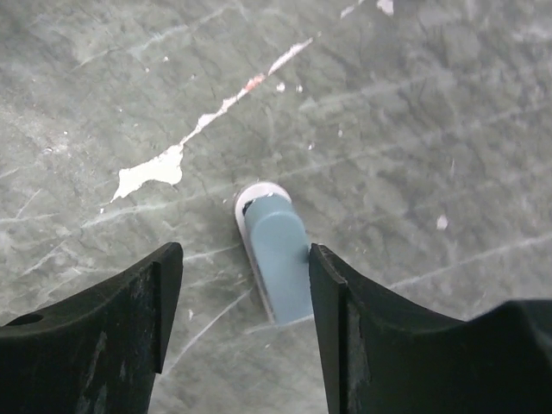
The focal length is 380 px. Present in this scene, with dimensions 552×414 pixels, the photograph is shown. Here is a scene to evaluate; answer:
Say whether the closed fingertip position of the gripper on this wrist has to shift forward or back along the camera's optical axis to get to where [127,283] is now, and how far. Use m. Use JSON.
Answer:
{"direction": "back", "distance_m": 0.051}

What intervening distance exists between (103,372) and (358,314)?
0.054 meters

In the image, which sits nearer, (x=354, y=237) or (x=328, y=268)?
(x=328, y=268)

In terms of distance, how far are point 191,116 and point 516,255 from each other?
7.67 inches

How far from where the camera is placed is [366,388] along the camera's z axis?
0.238ft

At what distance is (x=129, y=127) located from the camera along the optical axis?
16.5 centimetres

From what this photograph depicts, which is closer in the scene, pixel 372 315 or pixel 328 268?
pixel 372 315

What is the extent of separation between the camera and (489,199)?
20.6 cm

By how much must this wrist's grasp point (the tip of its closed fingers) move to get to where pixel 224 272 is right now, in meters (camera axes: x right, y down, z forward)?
(-0.014, 0.016, 0.041)

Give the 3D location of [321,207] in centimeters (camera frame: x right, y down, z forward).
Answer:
(2.2, 0.0, 19.0)

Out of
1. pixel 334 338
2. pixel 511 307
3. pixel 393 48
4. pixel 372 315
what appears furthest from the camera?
pixel 393 48

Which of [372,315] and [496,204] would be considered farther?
[496,204]

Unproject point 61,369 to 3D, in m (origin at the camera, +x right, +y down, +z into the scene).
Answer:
(-0.035, 0.027, 0.059)

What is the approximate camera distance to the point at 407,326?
0.065m

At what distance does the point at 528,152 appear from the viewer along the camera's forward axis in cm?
20.3

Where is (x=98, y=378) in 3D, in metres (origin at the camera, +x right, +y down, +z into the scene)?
(-0.036, 0.034, 0.073)

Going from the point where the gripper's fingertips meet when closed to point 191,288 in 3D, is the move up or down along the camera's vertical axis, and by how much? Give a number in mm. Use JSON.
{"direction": "down", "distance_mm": 23}

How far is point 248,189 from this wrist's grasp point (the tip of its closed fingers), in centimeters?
4.2

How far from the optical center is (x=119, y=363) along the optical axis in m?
0.084

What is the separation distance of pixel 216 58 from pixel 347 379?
0.138 metres

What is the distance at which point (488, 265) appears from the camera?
0.217 m

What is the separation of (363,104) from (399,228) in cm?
6.8

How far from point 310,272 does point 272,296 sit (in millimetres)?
25

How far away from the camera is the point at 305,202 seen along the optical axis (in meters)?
0.188

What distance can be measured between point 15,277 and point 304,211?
0.469 ft

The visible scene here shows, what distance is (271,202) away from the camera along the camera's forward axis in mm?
148

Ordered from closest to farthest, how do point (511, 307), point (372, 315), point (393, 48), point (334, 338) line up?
point (511, 307), point (372, 315), point (334, 338), point (393, 48)
